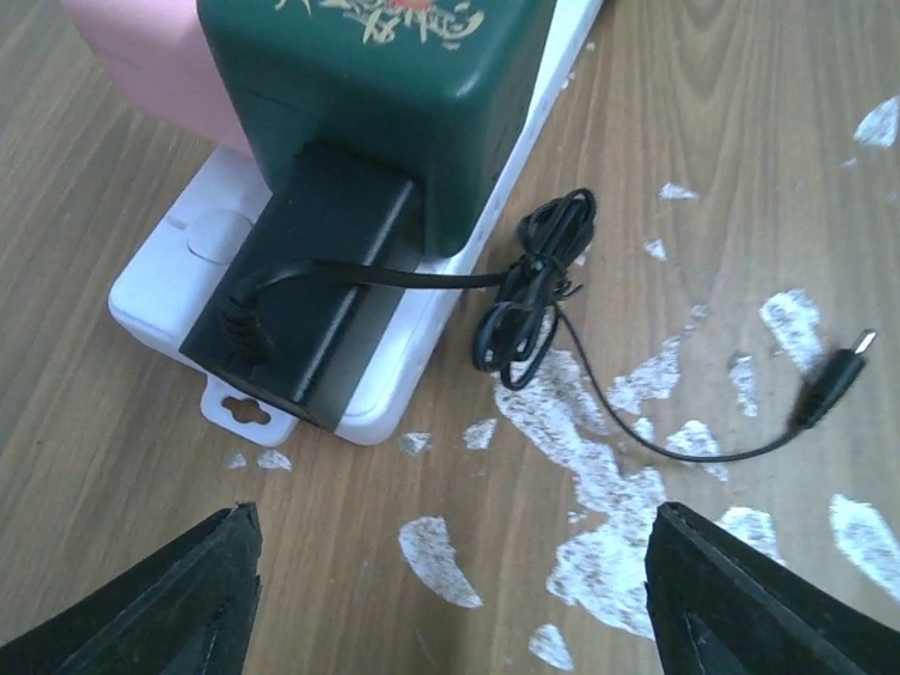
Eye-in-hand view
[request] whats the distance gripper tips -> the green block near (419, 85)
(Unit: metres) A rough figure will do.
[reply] 0.08 m
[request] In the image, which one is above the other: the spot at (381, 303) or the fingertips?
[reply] the spot at (381, 303)
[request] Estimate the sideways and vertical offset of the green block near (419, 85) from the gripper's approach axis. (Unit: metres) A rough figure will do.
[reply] left 0.01 m / up 0.07 m
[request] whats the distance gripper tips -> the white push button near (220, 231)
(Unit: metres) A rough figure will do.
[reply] 0.10 m
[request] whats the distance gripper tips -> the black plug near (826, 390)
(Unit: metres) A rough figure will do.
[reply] 0.13 m
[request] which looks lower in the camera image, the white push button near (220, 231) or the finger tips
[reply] the finger tips
